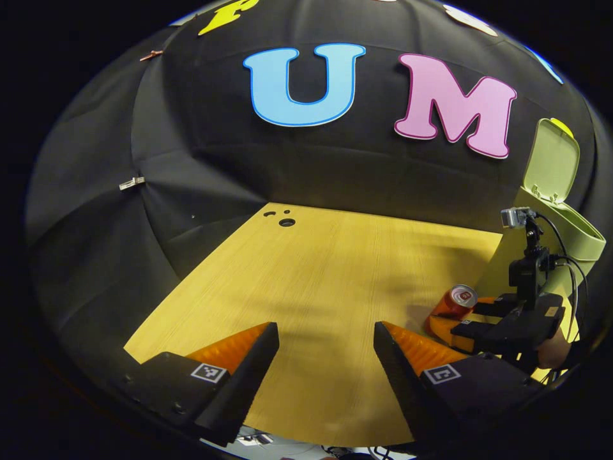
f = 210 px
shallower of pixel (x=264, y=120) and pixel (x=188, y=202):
pixel (x=264, y=120)
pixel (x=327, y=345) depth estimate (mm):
293
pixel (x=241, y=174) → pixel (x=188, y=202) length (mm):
236
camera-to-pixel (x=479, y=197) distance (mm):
460
